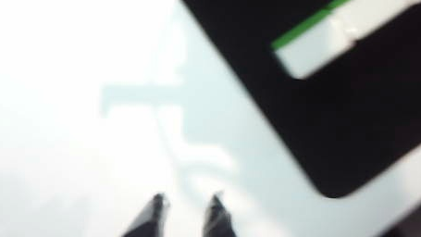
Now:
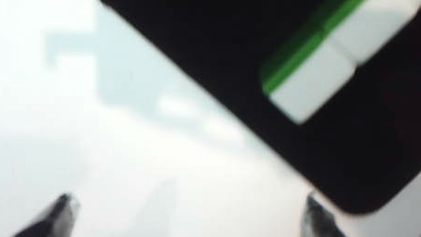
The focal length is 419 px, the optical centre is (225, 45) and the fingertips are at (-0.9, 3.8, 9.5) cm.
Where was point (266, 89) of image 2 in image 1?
[273, 45]
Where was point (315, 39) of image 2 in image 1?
[322, 13]
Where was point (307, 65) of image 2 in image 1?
[313, 31]
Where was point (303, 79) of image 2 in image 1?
[308, 41]
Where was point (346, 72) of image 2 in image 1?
[344, 43]
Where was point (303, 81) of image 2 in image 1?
[308, 43]
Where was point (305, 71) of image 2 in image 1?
[311, 36]
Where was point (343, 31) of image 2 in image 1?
[346, 11]
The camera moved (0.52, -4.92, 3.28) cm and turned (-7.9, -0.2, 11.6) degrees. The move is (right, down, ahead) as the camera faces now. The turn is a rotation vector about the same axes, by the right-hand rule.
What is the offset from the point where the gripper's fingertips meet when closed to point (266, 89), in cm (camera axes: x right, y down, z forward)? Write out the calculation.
Match in image 1: (273, 45)
Lens distortion: small
Corrected for the turn = (273, 45) rotated by (7.9, 0.2, -11.6) degrees = (268, -23)
Shift in y = -23 - 89 = -112 px
Pixels from centre = -23 - 45 = -68 px
Depth = (focal length · move down - pixels from centre · move ahead) / shift = (419 · (-4.92) - (-68) · 3.28) / (-112) = (-2061.48 - (-223.04)) / (-112) = -1838.44 / (-112) = 16.4 cm
Right of the camera = (x - centre x) · depth / focal length = (266 - 225) · 16.4 / 419 = 1.6 cm
Down from the camera = (y - centre y) · depth / focal length = (89 - 45) · 16.4 / 419 = 1.7 cm
Offset = (right, down, depth) - fingertips = (1.6, 1.7, 16.4) - (-0.9, 3.8, 9.5) = (2.5, -2.1, 6.9) cm
Is that point where the fingertips would close? no
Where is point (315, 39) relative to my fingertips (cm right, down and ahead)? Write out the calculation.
Match in image 1: (322, 13)
Lens distortion: small
Corrected for the turn = (322, 13) rotated by (7.9, 0.2, -11.6) degrees = (311, -65)
Shift in y = -65 - 39 = -104 px
Pixels from centre = -65 - 45 = -110 px
Depth = (focal length · move down - pixels from centre · move ahead) / shift = (419 · (-4.92) - (-110) · 3.28) / (-104) = (-2061.48 - (-360.8)) / (-104) = -1700.68 / (-104) = 16.4 cm
Right of the camera = (x - centre x) · depth / focal length = (315 - 225) · 16.4 / 419 = 3.5 cm
Down from the camera = (y - centre y) · depth / focal length = (39 - 45) · 16.4 / 419 = -0.2 cm
Offset = (right, down, depth) - fingertips = (3.5, -0.2, 16.4) - (-0.9, 3.8, 9.5) = (4.4, -4.0, 6.9) cm
Is that point where the fingertips would close? no
